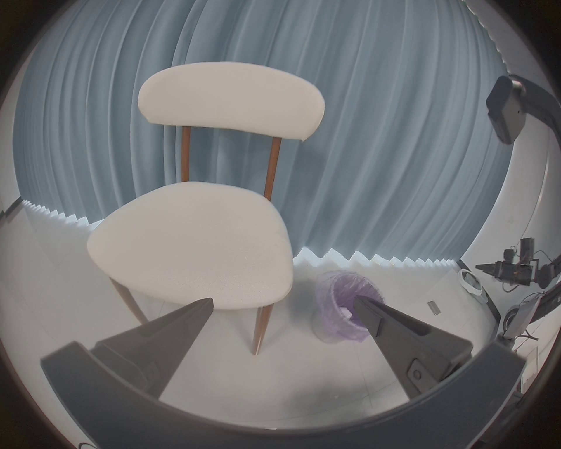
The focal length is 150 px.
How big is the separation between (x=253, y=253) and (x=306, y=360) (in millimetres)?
517

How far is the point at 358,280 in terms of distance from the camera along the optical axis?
1.742 feet

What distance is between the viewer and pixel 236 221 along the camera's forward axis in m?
0.308

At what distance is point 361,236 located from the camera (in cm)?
82.2

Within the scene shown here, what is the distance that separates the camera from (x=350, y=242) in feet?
2.897

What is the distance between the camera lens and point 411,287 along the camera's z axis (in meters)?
0.847

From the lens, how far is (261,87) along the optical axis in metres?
0.276

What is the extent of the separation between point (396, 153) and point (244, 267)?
81.5 cm

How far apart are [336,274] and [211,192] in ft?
1.626

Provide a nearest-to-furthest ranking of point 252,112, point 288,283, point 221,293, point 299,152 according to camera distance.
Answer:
point 221,293 → point 288,283 → point 252,112 → point 299,152

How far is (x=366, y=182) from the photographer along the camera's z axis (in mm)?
719

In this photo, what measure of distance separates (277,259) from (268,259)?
0.049 ft

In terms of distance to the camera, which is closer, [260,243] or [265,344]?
[260,243]

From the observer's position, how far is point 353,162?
23.58 inches

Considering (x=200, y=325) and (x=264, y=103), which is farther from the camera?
(x=264, y=103)

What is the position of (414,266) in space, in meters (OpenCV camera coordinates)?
(1.227, 0.376, 1.072)

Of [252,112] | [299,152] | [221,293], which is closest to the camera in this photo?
[221,293]

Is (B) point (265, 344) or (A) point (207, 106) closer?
(A) point (207, 106)

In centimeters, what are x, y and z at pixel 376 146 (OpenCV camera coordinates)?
(39.7, -32.5, 51.4)

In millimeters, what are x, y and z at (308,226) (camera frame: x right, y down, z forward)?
(147, 5, 774)

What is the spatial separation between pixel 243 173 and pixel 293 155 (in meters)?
0.229

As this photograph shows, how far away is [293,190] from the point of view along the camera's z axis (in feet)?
2.283

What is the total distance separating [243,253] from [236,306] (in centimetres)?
8.6
